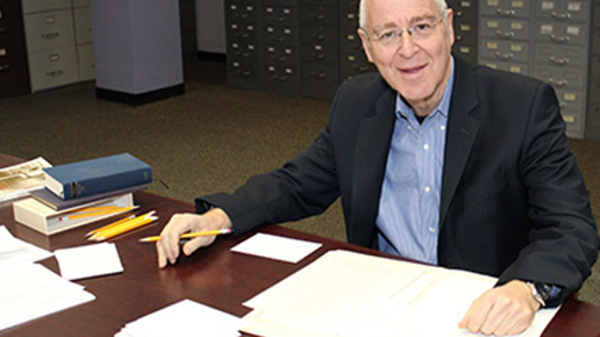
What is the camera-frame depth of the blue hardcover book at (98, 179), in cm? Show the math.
Edges: (45, 186), (150, 166)
Physical size across the view: about 25.7 cm
Size in the image = sqrt((150 - 45)^2 + (186 - 166)^2) = 107 px
Focal length: about 850 px
Depth = focal length * physical size / size in the image = 850 * 25.7 / 107 = 204.2 cm
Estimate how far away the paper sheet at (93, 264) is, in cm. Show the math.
Edges: (58, 266), (119, 256)
Physical size across the view: about 12.9 cm
Size in the image = sqrt((119 - 58)^2 + (266 - 256)^2) = 62 px
Depth = focal length * physical size / size in the image = 850 * 12.9 / 62 = 176.9 cm
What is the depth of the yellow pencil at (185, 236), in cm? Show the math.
Edges: (138, 241), (231, 231)
Physical size across the view: about 20.0 cm
Size in the image = sqrt((231 - 138)^2 + (241 - 231)^2) = 94 px
Depth = focal length * physical size / size in the image = 850 * 20.0 / 94 = 180.9 cm
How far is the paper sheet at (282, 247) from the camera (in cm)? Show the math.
Edges: (231, 250), (322, 244)
Physical size across the view: about 19.3 cm
Size in the image = sqrt((322 - 231)^2 + (250 - 244)^2) = 91 px
Depth = focal length * physical size / size in the image = 850 * 19.3 / 91 = 180.3 cm
